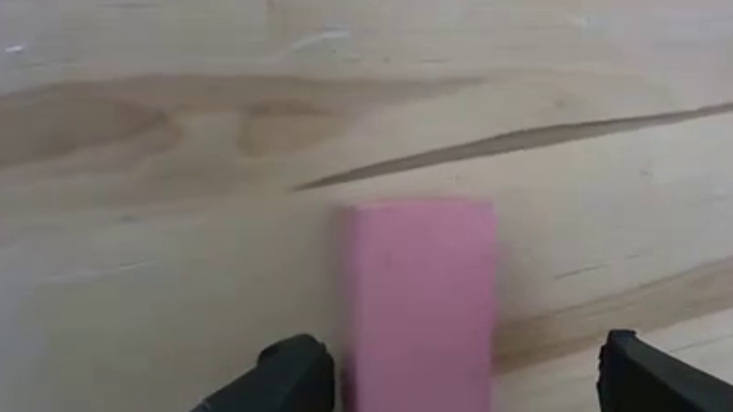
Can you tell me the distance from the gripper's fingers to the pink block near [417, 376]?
1.6 centimetres

